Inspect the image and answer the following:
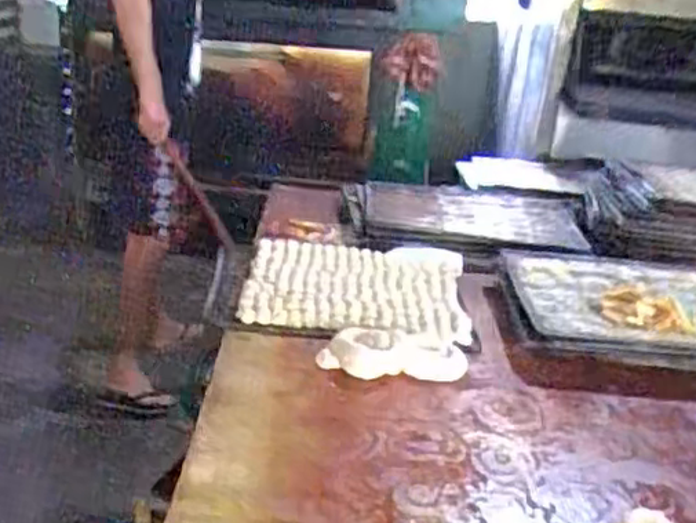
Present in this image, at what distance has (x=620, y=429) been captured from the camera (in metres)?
1.161

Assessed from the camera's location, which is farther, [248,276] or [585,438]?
[248,276]

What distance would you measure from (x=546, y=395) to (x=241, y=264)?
571 mm

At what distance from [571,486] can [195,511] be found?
0.456m

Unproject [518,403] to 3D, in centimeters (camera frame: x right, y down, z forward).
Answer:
(23.9, 20.1, 117.3)

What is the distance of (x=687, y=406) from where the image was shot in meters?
1.262

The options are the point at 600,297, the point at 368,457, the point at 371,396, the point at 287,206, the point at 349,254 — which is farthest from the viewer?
the point at 287,206

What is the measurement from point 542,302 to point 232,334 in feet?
1.734

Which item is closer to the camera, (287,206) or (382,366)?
(382,366)

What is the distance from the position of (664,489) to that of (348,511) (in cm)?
39.0

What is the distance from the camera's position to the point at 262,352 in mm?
1273

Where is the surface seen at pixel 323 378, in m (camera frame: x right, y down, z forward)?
(-0.038, 0.178, 1.239)

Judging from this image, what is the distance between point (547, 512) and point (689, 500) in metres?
0.188

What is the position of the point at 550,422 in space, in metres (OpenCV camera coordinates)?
(0.276, 0.222, 1.143)

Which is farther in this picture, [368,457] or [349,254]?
[349,254]

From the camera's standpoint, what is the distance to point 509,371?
4.168 ft

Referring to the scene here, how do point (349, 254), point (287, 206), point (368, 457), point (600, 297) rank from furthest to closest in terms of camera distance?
point (287, 206) → point (349, 254) → point (600, 297) → point (368, 457)

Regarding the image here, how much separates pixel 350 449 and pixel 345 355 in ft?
0.560

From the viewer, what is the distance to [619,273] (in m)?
1.510

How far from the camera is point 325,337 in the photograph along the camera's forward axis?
128.1 centimetres

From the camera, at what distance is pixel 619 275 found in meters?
1.505

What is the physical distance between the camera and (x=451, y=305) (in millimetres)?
1398

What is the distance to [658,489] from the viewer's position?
3.378 ft
